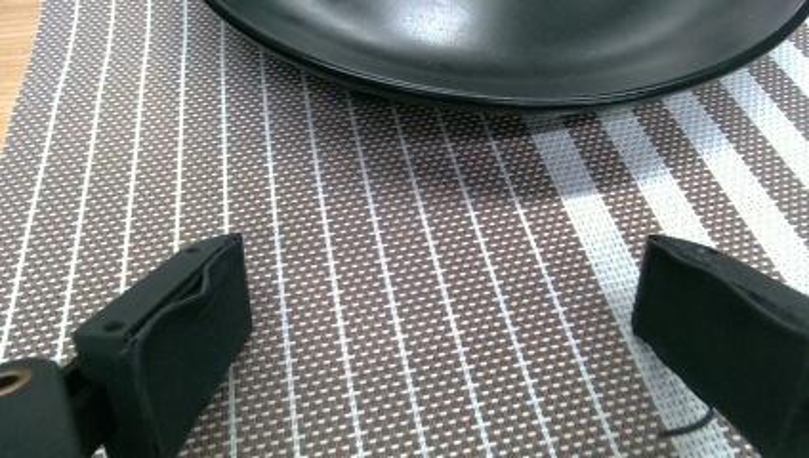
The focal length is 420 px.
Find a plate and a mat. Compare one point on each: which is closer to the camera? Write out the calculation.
Plate: at (516, 46), depth ~ 13.4 cm
Mat: at (401, 268), depth ~ 10.3 cm
Compare the depths: 10.3 < 13.4
Closer to the camera: mat
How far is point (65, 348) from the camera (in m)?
0.09
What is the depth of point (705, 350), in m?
0.07
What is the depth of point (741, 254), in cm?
10.5
